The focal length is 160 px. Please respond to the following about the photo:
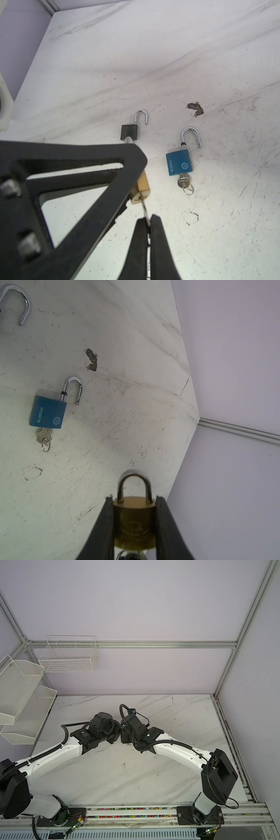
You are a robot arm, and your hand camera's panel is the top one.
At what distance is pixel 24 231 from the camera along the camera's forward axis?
5.6 cm

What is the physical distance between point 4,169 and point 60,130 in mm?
352

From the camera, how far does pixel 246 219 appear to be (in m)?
0.21

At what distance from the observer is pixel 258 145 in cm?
22.9

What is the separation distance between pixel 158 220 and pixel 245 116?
23.8 centimetres

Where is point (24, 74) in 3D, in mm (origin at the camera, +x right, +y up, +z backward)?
(-372, 199, -521)

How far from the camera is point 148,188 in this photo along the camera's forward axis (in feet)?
0.31

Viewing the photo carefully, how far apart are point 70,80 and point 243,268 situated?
492 mm

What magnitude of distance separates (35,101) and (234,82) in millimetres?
493

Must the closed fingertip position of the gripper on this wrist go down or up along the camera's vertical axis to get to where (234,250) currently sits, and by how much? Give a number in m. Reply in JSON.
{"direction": "down", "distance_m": 0.092}

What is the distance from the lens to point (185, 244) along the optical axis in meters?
0.23

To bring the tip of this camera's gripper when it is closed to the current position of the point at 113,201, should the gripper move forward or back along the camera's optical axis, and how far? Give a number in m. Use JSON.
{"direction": "back", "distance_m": 0.021}

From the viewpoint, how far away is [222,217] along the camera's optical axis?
224mm

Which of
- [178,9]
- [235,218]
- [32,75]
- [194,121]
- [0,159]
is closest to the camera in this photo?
[0,159]

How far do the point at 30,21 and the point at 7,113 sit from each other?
581mm

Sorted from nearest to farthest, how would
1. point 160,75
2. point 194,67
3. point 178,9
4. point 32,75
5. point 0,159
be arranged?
1. point 0,159
2. point 194,67
3. point 160,75
4. point 178,9
5. point 32,75

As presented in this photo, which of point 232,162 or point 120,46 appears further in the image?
point 120,46

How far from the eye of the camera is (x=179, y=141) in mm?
274

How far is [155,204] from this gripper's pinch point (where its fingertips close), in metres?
0.18

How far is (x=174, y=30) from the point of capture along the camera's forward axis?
33.9cm

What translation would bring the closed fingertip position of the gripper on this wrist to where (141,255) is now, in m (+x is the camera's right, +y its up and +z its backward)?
(-0.002, 0.003, 0.029)

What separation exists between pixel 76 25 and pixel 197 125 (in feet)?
1.53

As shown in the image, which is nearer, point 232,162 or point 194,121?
point 232,162

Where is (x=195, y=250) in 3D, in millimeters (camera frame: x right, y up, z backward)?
(80, -148, -227)

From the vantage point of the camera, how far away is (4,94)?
120 mm

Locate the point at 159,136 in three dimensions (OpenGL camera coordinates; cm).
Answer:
(3.8, 0.6, -29.0)

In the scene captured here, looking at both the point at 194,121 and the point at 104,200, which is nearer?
the point at 104,200
